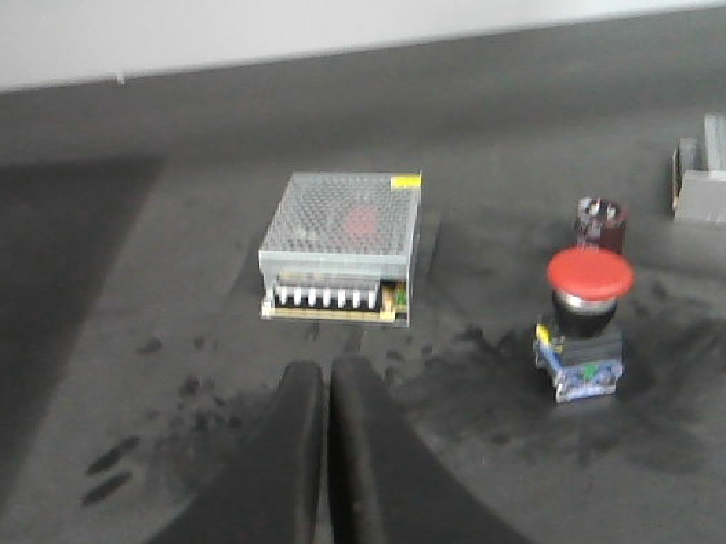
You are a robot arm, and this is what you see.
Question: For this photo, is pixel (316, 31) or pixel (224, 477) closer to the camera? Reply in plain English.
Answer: The nearer one is pixel (224, 477).

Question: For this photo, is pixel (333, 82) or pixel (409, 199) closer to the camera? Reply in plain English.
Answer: The nearer one is pixel (409, 199).

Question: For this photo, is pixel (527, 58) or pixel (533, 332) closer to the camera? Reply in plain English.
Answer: The nearer one is pixel (533, 332).

